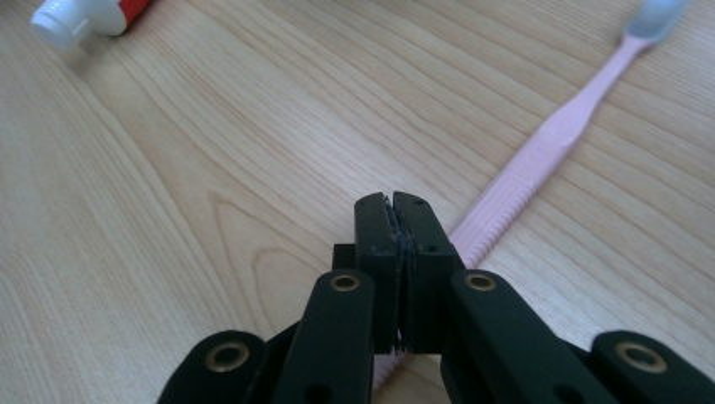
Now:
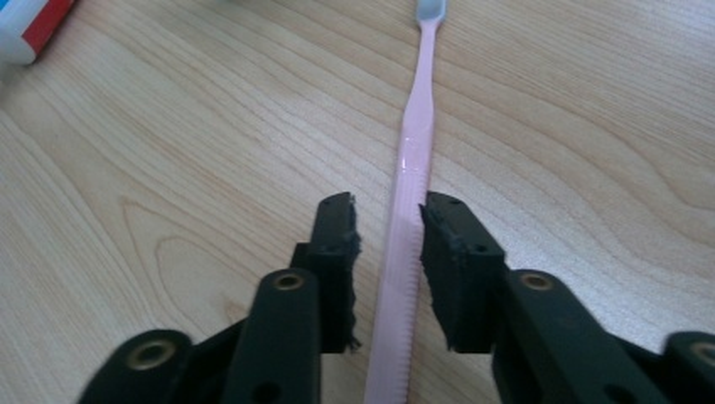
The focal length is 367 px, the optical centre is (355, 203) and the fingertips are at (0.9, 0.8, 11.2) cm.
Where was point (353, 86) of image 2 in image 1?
[503, 97]
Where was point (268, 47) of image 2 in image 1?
[395, 43]
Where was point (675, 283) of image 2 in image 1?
out of view
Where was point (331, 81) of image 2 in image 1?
[475, 88]
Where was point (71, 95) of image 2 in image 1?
[161, 72]
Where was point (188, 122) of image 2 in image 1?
[296, 115]
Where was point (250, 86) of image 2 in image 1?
[374, 84]
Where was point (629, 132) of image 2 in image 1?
out of view
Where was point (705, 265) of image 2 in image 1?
out of view
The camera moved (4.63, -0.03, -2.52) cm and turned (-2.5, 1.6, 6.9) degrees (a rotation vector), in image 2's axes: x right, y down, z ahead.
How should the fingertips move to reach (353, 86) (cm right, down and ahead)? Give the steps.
Same point in image 1: (503, 97)
Lens distortion: small
Without the rotation = (503, 97) rotated by (2.5, -1.6, -6.9) degrees = (479, 64)
Disparity in x = 479 − 353 = 126 px
Pixels from centre = 479 − 355 = 124 px
Depth = (focal length × move right − pixels from centre × move ahead) ÷ disparity = (367 × 4.63 − 124 × (-2.52)) ÷ 126 = (1699.21 − (-312.48)) ÷ 126 = 2011.69 ÷ 126 = 16.0 cm
Right of the camera = (x − centre x) × depth ÷ focal length = (353 − 355) × 16.0 ÷ 367 = -0.1 cm
Down from the camera = (y − centre y) × depth ÷ focal length = (86 − 203) × 16.0 ÷ 367 = -5.1 cm
Offset = (right, down, depth) − fingertips = (-0.1, -5.1, 16.0) − (0.9, 0.8, 11.2) = (-1.0, -5.9, 4.8) cm
Between the fingers? no
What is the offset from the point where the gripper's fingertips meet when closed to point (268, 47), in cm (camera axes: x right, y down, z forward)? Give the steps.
Same point in image 1: (395, 43)
Lens distortion: small
Without the rotation = (395, 43) rotated by (2.5, -1.6, -6.9) degrees = (365, 21)
Disparity in x = 365 − 268 = 97 px
Pixels from centre = 365 − 355 = 10 px
Depth = (focal length × move right − pixels from centre × move ahead) ÷ disparity = (367 × 4.63 − 10 × (-2.52)) ÷ 97 = (1699.21 − (-25.2)) ÷ 97 = 1724.41 ÷ 97 = 17.8 cm
Right of the camera = (x − centre x) × depth ÷ focal length = (268 − 355) × 17.8 ÷ 367 = -4.2 cm
Down from the camera = (y − centre y) × depth ÷ focal length = (47 − 203) × 17.8 ÷ 367 = -7.6 cm
Offset = (right, down, depth) − fingertips = (-4.2, -7.6, 17.8) − (0.9, 0.8, 11.2) = (-5.1, -8.4, 6.6) cm
Between the fingers? no
